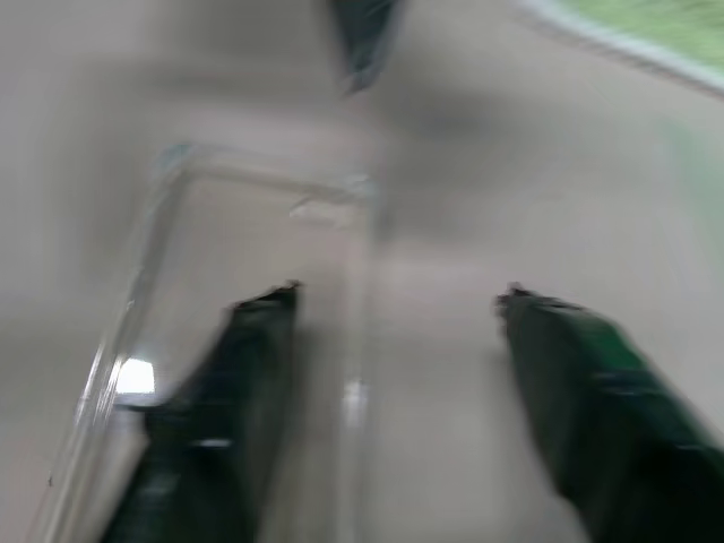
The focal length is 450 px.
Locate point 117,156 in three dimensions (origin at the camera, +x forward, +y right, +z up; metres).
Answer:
(0.115, -0.062, 0.030)

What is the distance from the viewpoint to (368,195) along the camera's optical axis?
0.125m

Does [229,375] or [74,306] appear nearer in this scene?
[229,375]

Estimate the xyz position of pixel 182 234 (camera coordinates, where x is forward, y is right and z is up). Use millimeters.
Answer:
(110, -43, 9)

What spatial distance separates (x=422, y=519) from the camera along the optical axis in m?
0.092

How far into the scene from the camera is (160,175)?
0.380 ft

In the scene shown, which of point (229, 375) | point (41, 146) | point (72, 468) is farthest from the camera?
point (41, 146)

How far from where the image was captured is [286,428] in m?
0.093

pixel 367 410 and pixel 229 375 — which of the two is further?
pixel 367 410

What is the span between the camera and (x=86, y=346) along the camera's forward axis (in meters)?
0.094

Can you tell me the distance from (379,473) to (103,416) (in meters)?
0.058

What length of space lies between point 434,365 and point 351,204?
0.049 metres

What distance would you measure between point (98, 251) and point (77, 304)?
1.4 centimetres

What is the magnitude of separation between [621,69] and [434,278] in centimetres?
13.7

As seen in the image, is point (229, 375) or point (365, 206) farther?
point (365, 206)

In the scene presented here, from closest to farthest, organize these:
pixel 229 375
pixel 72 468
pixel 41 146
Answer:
pixel 229 375 → pixel 72 468 → pixel 41 146

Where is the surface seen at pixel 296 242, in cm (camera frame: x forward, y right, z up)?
(11.6, -1.5, 0.7)

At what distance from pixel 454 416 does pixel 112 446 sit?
7.3 cm

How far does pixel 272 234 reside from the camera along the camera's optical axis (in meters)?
0.116

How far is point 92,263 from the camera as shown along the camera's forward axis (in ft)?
0.337

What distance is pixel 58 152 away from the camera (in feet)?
0.366

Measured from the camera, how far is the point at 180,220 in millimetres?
112

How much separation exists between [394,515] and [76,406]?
0.225 ft
